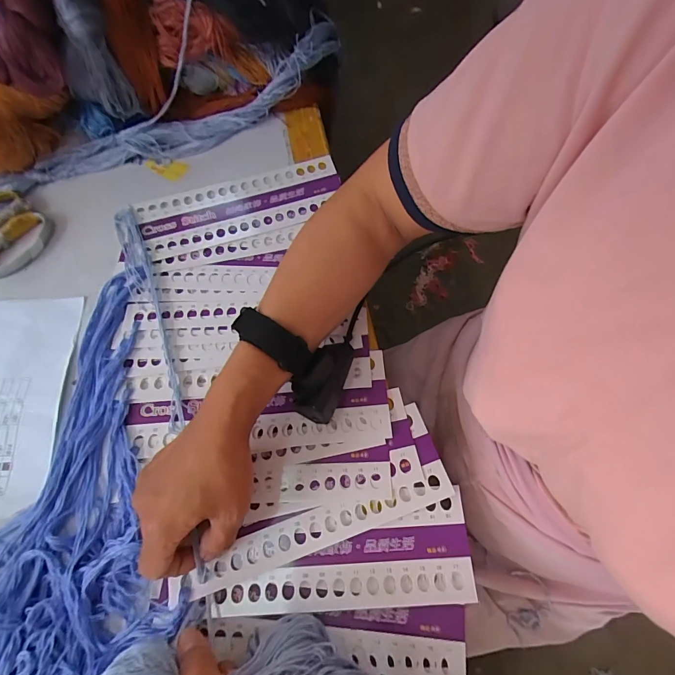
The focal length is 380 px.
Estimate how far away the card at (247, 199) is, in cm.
43.8
